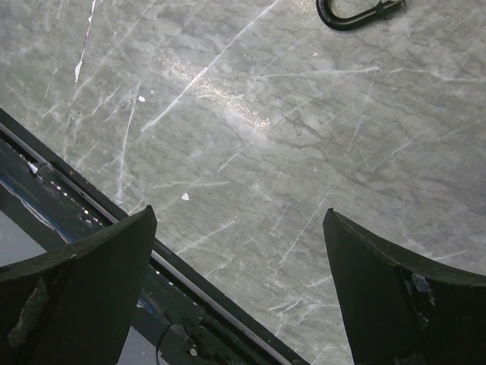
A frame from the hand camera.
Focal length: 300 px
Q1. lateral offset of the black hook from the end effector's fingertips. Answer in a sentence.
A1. Taken left-right from the claw, the black hook is located 8.3 cm to the right.

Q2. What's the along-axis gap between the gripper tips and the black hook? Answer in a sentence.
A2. Along the gripper's pointing direction, the black hook lies ahead of the fingertips by 13.0 cm.

